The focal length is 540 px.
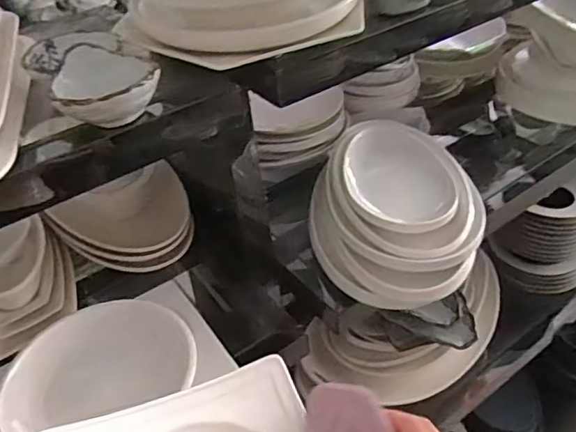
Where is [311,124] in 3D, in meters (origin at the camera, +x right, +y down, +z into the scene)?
(0.046, -0.180, 1.064)

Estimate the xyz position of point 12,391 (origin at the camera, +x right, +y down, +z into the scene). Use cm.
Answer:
(-34.1, 21.7, 67.0)

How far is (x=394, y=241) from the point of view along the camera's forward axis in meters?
0.802

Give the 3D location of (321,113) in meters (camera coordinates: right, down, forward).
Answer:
(0.066, -0.202, 1.074)

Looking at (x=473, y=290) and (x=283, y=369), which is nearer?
(x=283, y=369)

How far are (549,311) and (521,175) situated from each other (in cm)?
41.3

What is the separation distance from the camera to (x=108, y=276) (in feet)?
3.174

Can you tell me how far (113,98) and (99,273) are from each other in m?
0.528

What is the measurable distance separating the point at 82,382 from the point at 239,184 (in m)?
0.455

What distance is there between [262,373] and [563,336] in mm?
1308

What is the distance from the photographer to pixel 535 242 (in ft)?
4.006

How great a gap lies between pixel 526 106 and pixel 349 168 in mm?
715

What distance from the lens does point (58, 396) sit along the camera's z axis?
680 millimetres

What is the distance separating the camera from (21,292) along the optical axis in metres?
0.806

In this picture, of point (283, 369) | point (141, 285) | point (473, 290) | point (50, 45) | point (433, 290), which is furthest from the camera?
point (473, 290)

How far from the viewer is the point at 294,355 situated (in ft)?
2.635

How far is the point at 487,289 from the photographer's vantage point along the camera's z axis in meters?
1.158

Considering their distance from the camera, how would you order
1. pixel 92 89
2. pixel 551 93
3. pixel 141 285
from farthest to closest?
pixel 551 93, pixel 141 285, pixel 92 89

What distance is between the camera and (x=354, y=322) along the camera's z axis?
1.070 metres

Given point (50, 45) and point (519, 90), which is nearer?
point (50, 45)

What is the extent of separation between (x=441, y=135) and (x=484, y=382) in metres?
0.681

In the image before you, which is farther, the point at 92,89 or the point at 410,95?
the point at 410,95

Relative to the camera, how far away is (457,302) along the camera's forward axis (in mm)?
996
